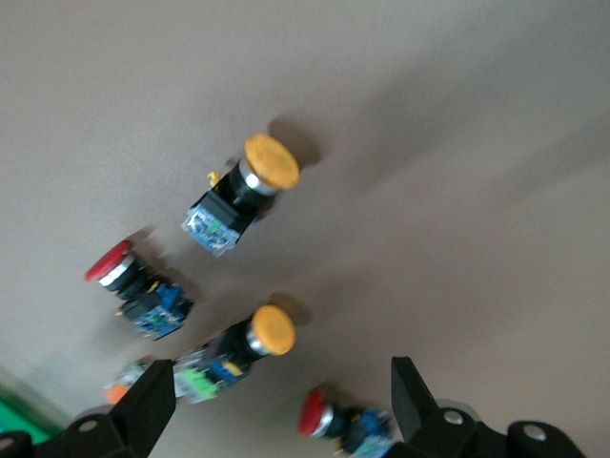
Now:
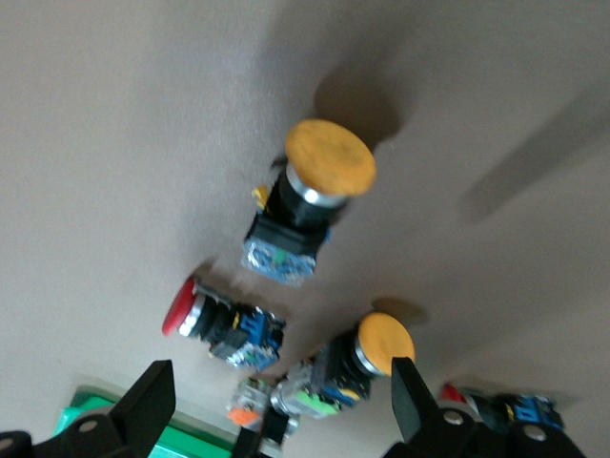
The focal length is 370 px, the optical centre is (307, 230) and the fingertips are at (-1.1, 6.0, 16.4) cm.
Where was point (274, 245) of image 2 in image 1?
[213, 215]
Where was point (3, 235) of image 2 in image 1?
out of view
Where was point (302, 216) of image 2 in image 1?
[241, 197]
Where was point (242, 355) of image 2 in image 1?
[149, 318]
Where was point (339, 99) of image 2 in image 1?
[284, 132]
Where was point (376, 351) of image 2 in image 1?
[264, 331]
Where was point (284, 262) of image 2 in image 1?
[215, 232]
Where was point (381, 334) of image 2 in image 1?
[270, 321]
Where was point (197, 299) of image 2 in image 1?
[127, 258]
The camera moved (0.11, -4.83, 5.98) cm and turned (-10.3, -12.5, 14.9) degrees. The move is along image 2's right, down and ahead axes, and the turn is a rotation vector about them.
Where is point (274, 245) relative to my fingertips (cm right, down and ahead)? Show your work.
Same point in image 1: (213, 215)
Lens distortion: small
With the camera's turn undone = (213, 215) rotated by (10.3, 12.5, -14.9) degrees = (285, 163)
Shift in y = 163 − 245 = -82 px
Pixels from centre = 163 − 230 = -67 px
Depth = (focal length × move down − pixels from centre × move ahead) ÷ shift = (370 × (-4.83) − (-67) × 5.98) ÷ (-82) = (-1787.1 − (-400.66)) ÷ (-82) = -1386.44 ÷ (-82) = 16.9 cm
Right of the camera = (x − centre x) × depth ÷ focal length = (274 − 307) × 16.9 ÷ 370 = -1.5 cm
Down from the camera = (y − centre y) × depth ÷ focal length = (245 − 230) × 16.9 ÷ 370 = 0.7 cm
From the fingertips = (right, down, depth) − fingertips = (-1.5, 0.7, 16.9) − (-1.1, 6.0, 16.4) = (-0.4, -5.3, 0.5) cm
Is that point where the fingertips would close? no
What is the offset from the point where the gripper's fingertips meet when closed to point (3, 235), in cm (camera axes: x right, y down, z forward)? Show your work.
Same point in image 1: out of view, so can't triangulate
Depth by eye ≈ 25.9 cm
Right of the camera ≈ -21.6 cm
Down from the camera ≈ 0.3 cm
From the fingertips = (right, down, depth) − fingertips = (-21.6, 0.3, 25.9) − (-1.1, 6.0, 16.4) = (-20.5, -5.7, 9.5) cm
Is that point where the fingertips would close? no
